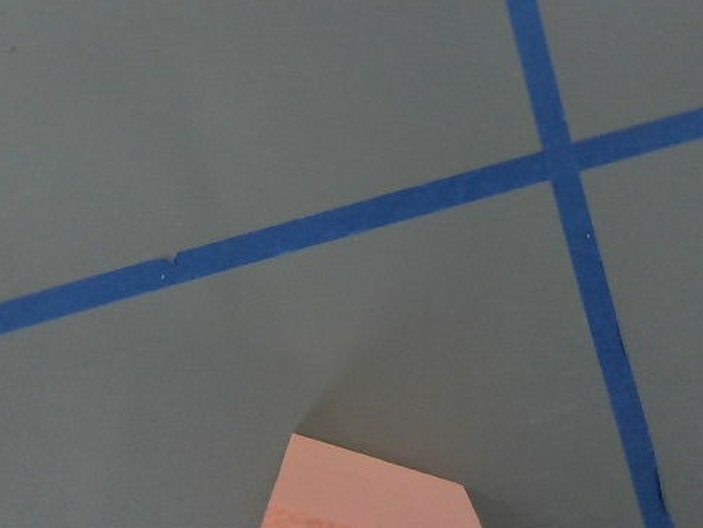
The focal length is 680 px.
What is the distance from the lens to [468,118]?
22.4 cm

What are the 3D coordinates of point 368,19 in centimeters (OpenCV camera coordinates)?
(0.6, -8.0, 22.3)

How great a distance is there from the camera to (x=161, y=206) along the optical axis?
0.226 metres

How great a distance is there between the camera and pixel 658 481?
225 millimetres

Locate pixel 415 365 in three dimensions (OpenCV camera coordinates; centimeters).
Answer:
(2.1, 3.4, 22.6)

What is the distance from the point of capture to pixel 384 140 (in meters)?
0.224

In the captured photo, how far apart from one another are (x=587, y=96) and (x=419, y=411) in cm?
11.8

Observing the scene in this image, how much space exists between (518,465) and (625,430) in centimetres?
3.8

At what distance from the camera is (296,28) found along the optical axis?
0.224 metres

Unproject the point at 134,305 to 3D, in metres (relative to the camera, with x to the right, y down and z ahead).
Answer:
(-0.071, 0.014, 0.227)

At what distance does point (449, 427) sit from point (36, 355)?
0.138 m

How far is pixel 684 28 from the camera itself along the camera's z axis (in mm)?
221

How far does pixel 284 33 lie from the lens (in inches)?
8.81

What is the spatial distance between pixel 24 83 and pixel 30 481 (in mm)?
131

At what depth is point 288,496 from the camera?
17.1 cm

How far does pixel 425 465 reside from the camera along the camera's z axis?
227 millimetres

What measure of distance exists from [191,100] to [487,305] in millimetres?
118

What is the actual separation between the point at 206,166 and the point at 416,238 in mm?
73
